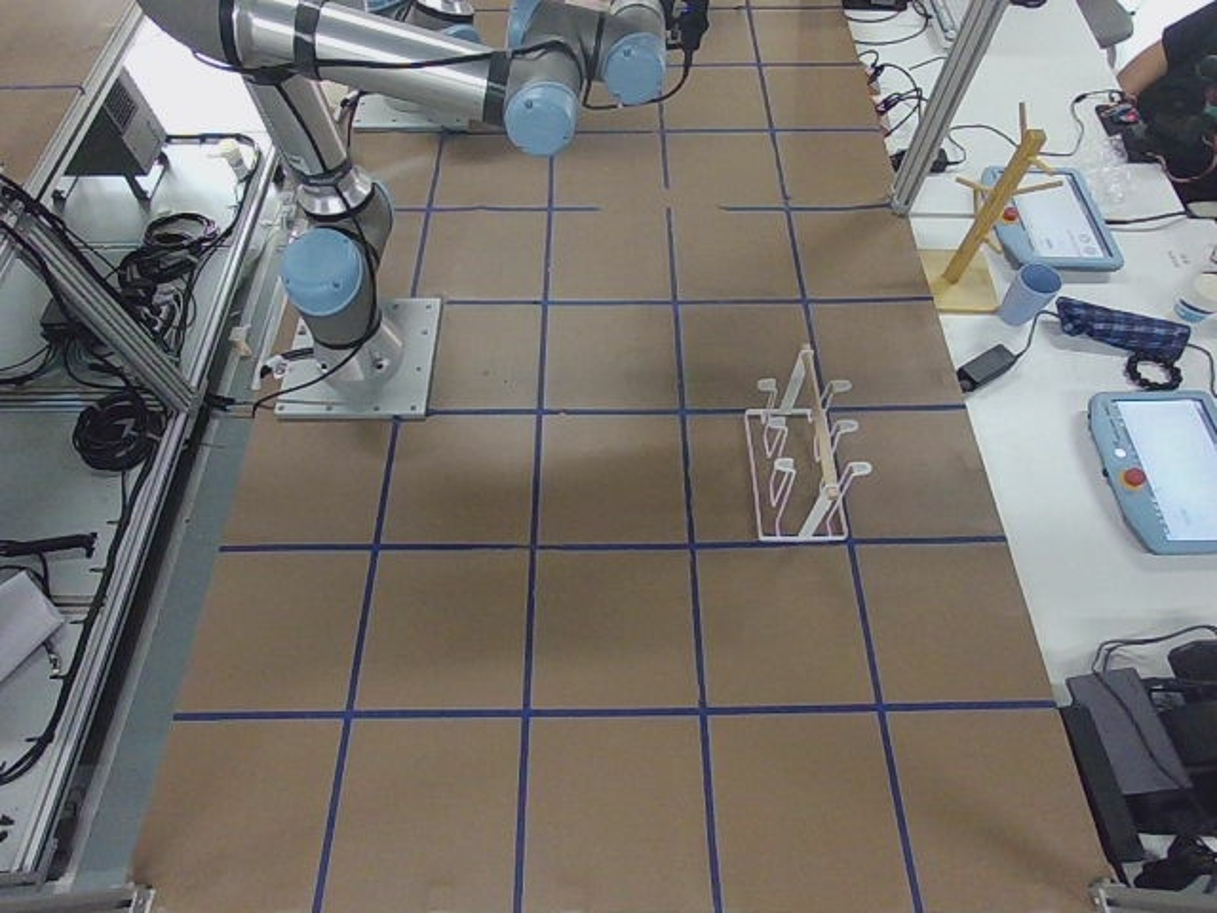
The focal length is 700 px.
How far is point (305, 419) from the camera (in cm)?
117.6
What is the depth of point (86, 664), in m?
1.620
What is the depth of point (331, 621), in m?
1.008
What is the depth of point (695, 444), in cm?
114.8
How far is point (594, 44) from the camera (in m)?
0.832
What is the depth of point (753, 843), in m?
0.868
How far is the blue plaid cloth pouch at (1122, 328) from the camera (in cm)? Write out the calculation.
Edges: (1056, 311), (1188, 346)
Actual span ~ 24.4 cm
Apparent span = sqrt((1188 - 1056)**2 + (346 - 311)**2) = 137 px
Distance = focal length * actual span / apparent span = 700 * 24.4 / 137 = 124.7 cm
